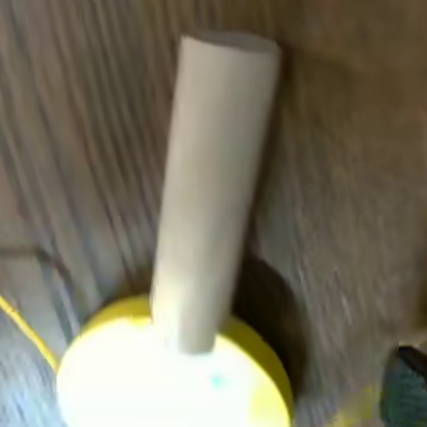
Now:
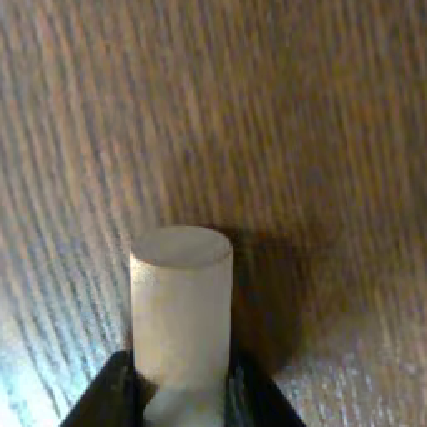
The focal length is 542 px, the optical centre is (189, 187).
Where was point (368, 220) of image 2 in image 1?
[420, 37]
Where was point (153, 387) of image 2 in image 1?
moved
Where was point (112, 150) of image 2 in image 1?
out of view
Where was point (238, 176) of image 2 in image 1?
out of view
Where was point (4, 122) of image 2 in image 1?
out of view
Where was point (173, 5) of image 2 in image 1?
out of view
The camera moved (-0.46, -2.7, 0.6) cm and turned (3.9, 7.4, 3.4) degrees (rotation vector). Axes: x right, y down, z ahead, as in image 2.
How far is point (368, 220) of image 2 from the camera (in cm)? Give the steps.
In image 1: (420, 37)
Lens distortion: small
With the camera's turn undone = (420, 37) rotated by (-3.9, -7.4, -3.4) degrees = (331, 71)
Disparity in y = 71 − 220 = -149 px
Pixels from centre = 71 − 187 = -116 px
Depth = (focal length × move down − pixels from centre × move ahead) / disparity = (542 × (-2.7) − (-116) × 0.6) / (-149) = (-1463.4 − (-69.6)) / (-149) = -1393.8 / (-149) = 9.4 cm
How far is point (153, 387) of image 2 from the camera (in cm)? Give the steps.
In image 1: it moved, so can't triangulate
Estimated depth ≈ 8.4 cm
